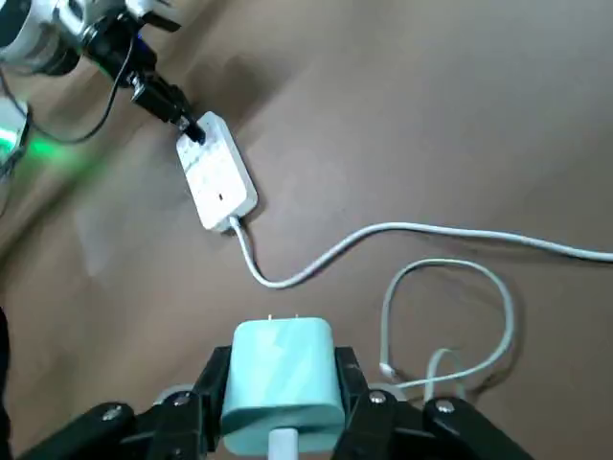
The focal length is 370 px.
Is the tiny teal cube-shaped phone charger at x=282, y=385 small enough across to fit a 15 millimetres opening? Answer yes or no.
No

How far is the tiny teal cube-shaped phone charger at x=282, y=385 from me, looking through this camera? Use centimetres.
~12.2 centimetres

